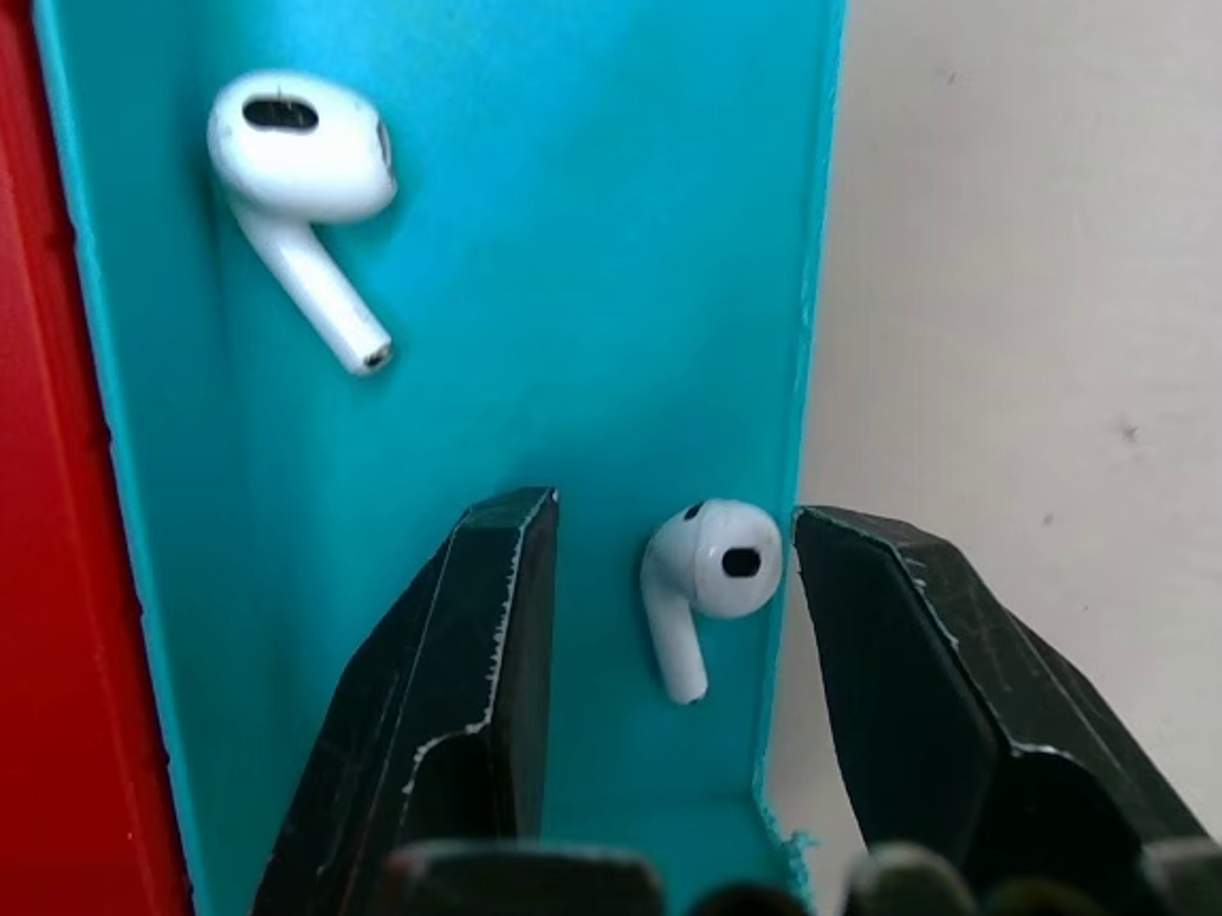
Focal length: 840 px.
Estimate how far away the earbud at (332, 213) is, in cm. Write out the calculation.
Actual size ≈ 1.7 cm
Opposite edges: (254, 246), (397, 186)
Size in the image = √((397 − 254)² + (246 − 186)²) = 155 px
Depth = focal length × actual size / size in the image = 840 × 1.7 / 155 = 9.2 cm
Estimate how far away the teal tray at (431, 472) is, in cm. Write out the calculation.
Actual size ≈ 8.2 cm
Opposite edges: (117, 472), (795, 472)
Size in the image = 795 − 117 = 678 px
Depth = focal length × actual size / size in the image = 840 × 8.2 / 678 = 10.2 cm
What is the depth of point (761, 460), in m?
0.12
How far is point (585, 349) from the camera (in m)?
0.11
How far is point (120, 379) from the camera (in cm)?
7.2
